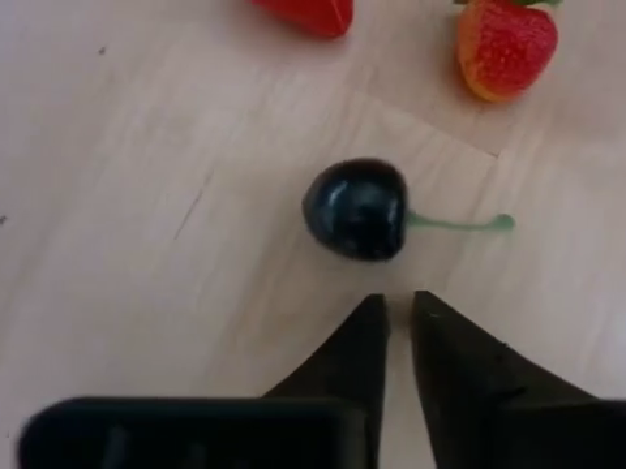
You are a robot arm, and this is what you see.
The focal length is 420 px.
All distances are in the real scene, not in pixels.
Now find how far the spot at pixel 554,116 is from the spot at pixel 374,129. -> It's about 0.049 m.
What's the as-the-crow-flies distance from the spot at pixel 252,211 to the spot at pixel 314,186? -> It's about 0.017 m.
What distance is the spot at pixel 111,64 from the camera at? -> Its depth is about 0.106 m.
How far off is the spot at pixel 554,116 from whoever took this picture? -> About 0.106 m from the camera.
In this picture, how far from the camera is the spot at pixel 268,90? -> It's roughly 0.104 m from the lens.
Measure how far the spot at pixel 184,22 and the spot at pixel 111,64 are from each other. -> Roughly 0.020 m.
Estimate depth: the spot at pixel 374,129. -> 0.103 m.
